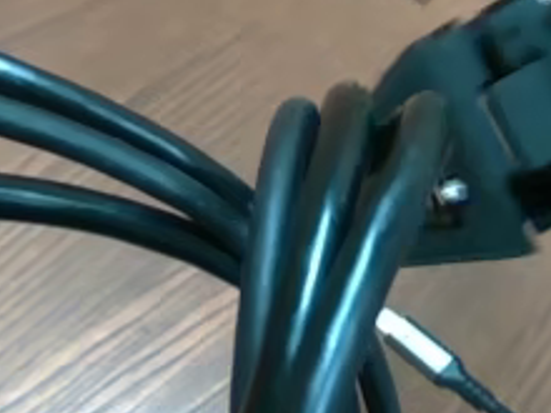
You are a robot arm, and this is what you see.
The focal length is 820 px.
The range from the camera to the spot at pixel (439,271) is 48.5 centimeters.
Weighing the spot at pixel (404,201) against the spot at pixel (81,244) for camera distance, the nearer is the spot at pixel (404,201).
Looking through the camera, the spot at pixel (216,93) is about 55.7 centimeters away.
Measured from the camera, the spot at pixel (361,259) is 8.0 centimeters away.
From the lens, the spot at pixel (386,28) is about 62.1 centimeters away.
